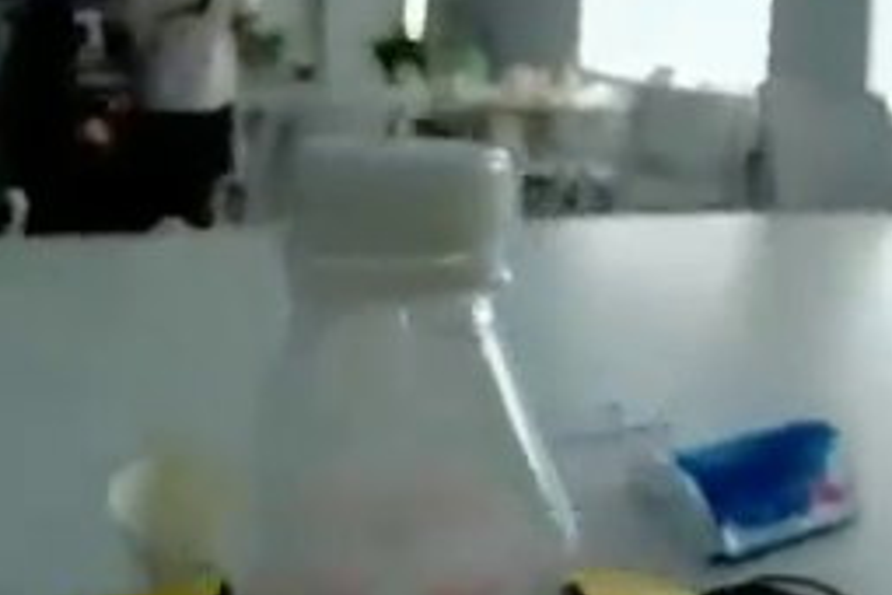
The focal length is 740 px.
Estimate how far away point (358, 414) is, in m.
0.090
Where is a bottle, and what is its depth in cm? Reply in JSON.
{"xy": [404, 568], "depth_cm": 8.7}
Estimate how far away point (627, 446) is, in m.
0.484
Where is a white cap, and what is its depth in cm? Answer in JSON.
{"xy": [397, 218], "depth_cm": 8.9}
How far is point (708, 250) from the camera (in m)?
0.986
